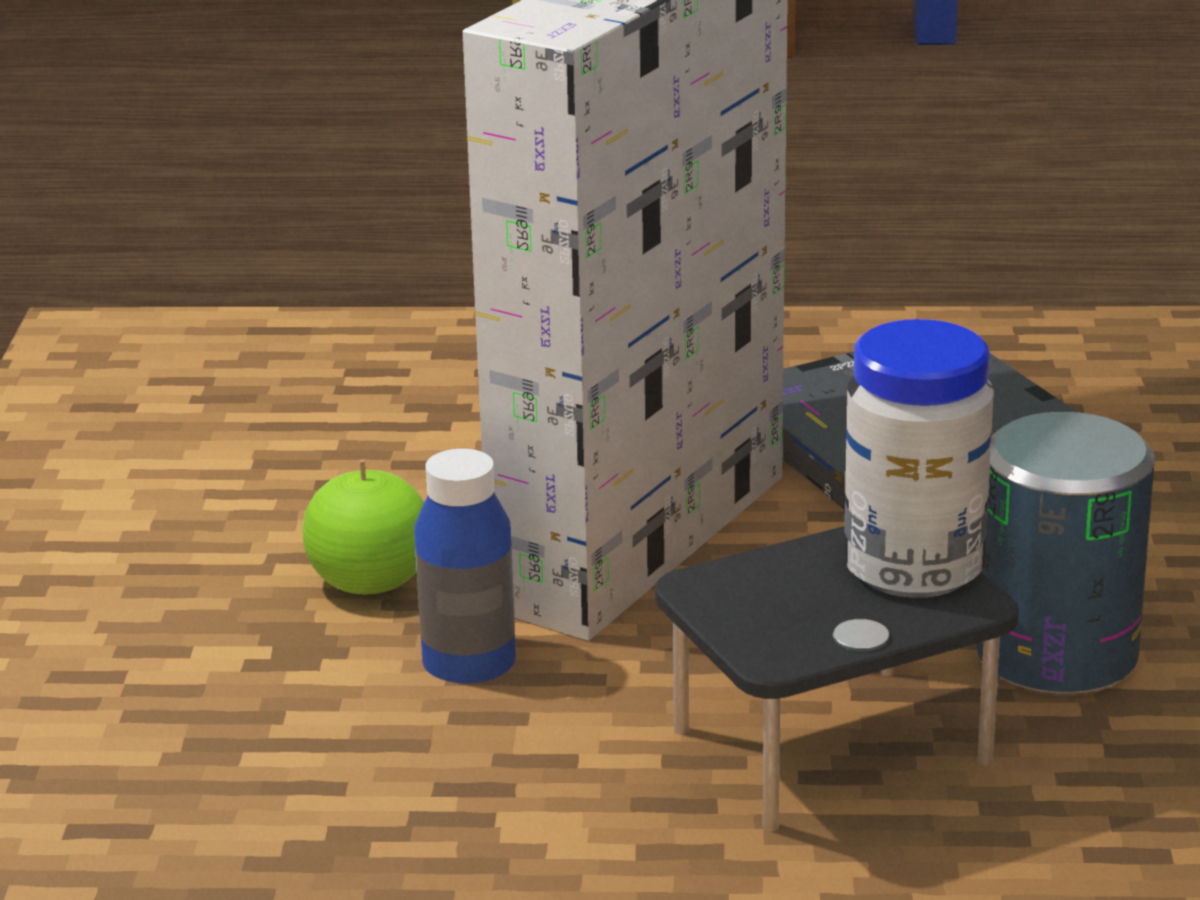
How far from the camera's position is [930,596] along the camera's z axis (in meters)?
1.181

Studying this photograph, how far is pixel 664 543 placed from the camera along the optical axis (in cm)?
134.4

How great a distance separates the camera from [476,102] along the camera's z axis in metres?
1.207

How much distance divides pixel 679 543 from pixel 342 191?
7.022 ft

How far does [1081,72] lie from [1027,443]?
2.617m

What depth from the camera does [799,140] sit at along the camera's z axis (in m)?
3.557

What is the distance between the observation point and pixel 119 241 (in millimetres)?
3311

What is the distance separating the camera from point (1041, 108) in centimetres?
364.1

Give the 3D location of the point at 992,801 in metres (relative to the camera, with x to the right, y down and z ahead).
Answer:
(0.166, 0.149, 1.181)

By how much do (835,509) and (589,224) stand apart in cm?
26.7

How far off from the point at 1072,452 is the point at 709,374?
199 mm

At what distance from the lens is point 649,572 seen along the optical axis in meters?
1.338

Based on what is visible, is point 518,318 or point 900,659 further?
point 518,318

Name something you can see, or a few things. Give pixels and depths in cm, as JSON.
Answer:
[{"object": "bottle", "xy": [464, 571], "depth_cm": 124.5}, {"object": "jar", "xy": [918, 457], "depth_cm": 114.4}]

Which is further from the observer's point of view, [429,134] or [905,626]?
[429,134]

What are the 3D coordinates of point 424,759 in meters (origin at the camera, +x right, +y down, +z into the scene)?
(-0.077, 0.135, 1.218)

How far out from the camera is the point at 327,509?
1.318 meters

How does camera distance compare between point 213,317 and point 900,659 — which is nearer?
point 900,659
